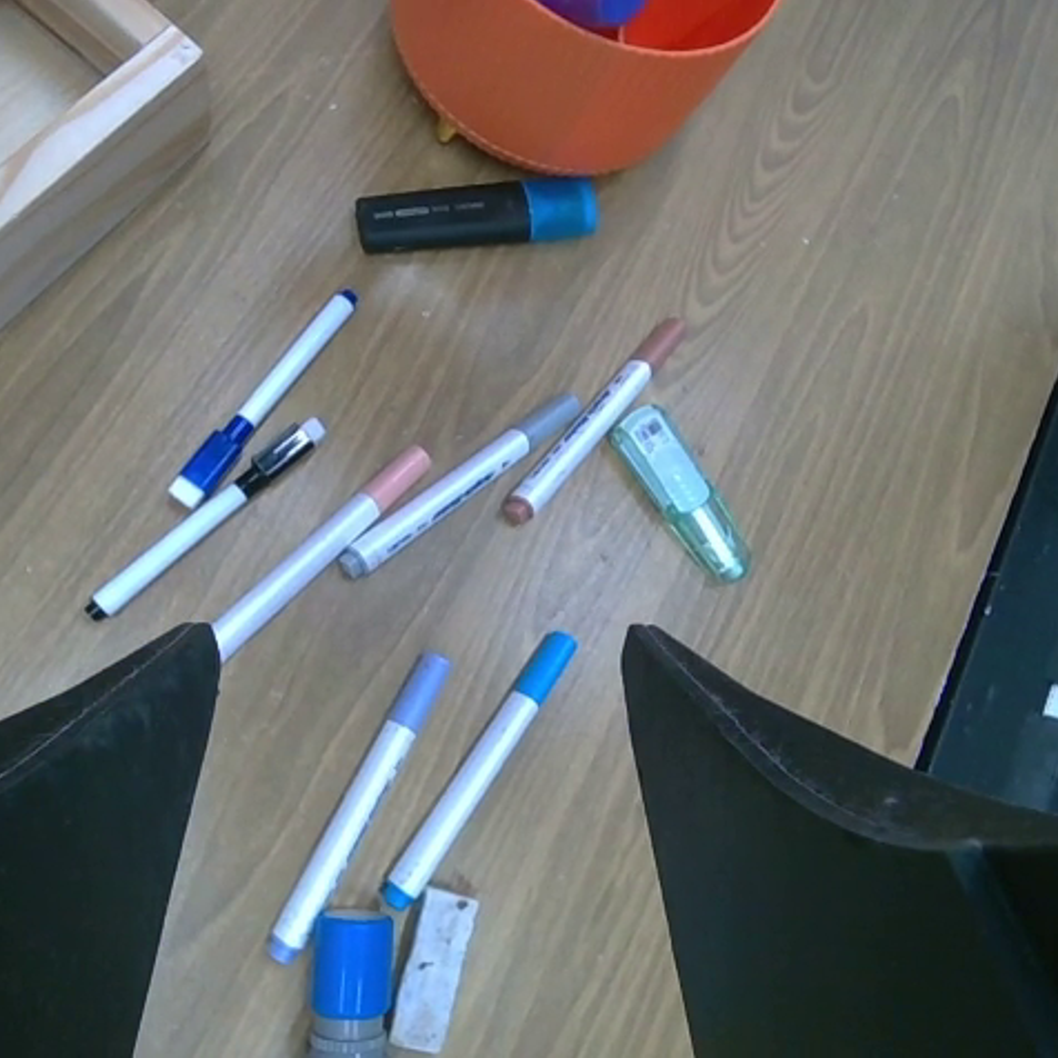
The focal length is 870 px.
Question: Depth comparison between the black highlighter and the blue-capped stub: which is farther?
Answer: My answer is the black highlighter.

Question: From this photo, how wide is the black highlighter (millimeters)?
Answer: It's about 25 millimeters across.

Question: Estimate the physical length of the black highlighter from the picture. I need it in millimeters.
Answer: I'd guess 108 millimeters.

